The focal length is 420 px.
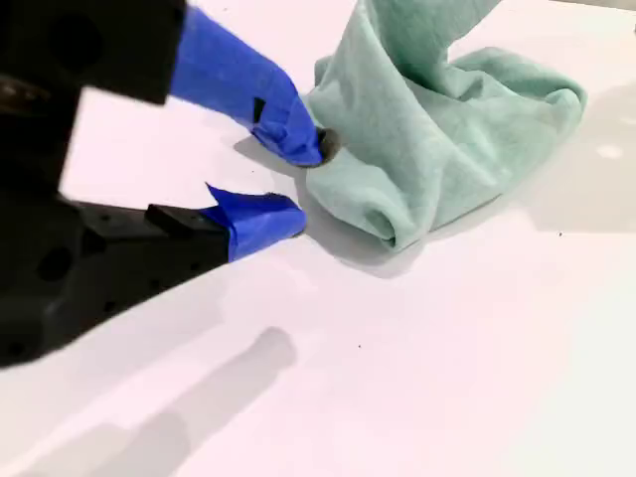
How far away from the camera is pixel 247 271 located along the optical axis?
166 millimetres

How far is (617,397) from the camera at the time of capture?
12.4cm

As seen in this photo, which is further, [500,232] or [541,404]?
[500,232]

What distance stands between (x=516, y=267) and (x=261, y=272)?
97mm

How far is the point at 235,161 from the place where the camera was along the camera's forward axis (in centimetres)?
22.9

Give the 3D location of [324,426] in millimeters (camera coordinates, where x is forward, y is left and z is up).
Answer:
(120, 4, -60)

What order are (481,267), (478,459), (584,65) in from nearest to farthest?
1. (478,459)
2. (481,267)
3. (584,65)

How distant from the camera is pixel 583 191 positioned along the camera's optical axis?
198 millimetres

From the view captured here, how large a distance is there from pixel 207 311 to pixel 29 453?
60mm

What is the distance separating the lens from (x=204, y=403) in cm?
12.6

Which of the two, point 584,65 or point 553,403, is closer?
point 553,403

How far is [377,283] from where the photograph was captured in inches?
6.26

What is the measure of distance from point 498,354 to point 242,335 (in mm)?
83

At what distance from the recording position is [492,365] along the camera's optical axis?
13.3 cm

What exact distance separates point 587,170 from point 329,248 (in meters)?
0.135

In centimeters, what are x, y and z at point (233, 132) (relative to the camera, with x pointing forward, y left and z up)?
(25.3, 6.3, 6.3)

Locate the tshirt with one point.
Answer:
(447,130)

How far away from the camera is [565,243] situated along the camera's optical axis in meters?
0.173
